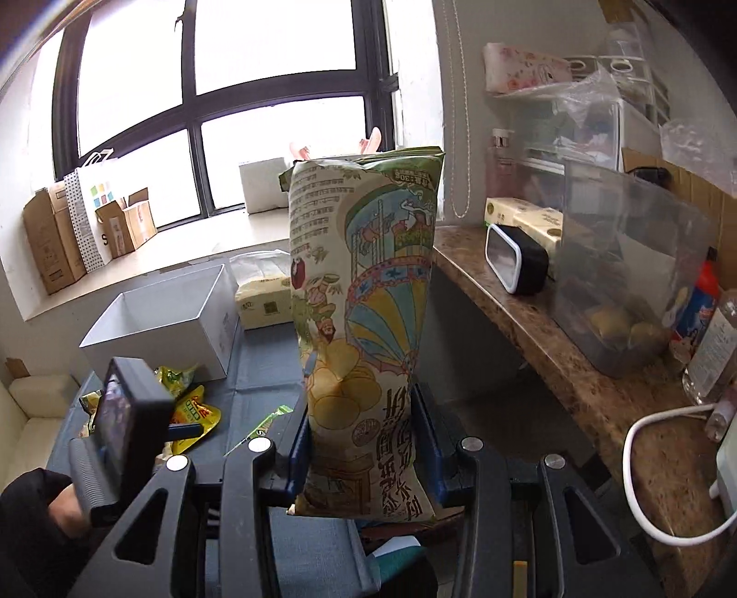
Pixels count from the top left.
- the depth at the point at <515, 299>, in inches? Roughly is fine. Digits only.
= 14
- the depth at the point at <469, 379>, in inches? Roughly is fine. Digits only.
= 38
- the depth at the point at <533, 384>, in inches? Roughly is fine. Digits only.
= 41
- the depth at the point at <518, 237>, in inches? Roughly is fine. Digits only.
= 14
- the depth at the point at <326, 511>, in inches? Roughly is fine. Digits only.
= 4
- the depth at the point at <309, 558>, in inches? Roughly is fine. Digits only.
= 8
